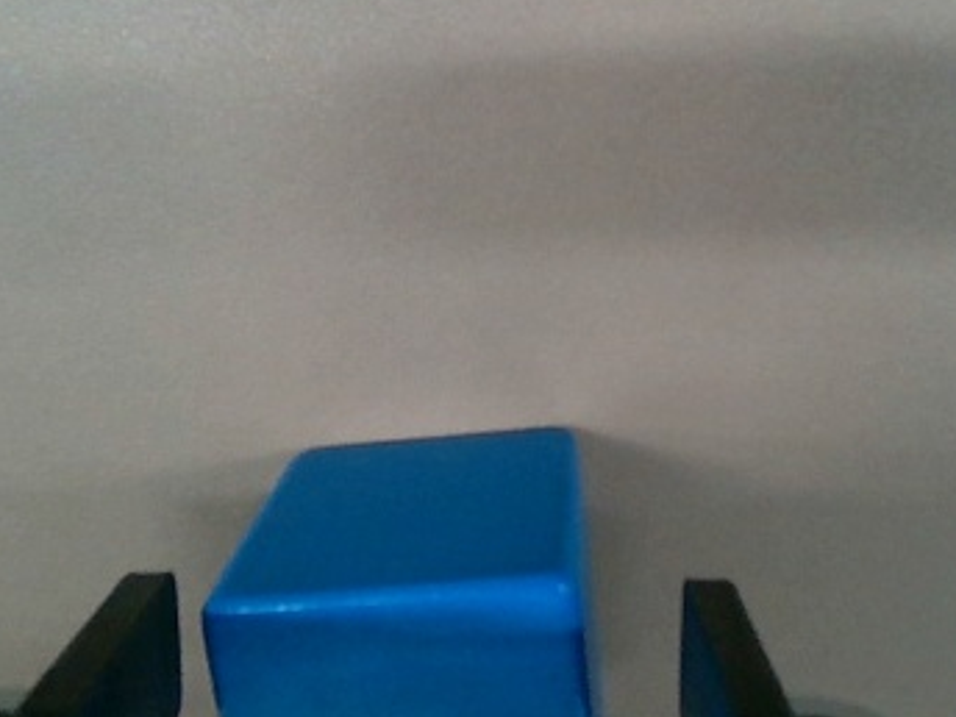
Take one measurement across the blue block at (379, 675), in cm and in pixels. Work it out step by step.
Real size: about 4.7 cm
Edge pixels: (214, 688), (591, 659)
Size in pixels = sqrt((591 - 214)^2 + (688 - 659)^2) = 378 px
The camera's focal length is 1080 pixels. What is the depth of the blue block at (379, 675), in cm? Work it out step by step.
Distance = focal length * real size / size in pixels = 1080 * 4.7 / 378 = 13.4 cm
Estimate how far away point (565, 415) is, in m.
0.18
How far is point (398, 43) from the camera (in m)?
0.17
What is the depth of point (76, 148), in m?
0.17
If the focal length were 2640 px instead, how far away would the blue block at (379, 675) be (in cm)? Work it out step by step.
Distance = focal length * real size / size in pixels = 2640 * 4.7 / 378 = 32.8 cm
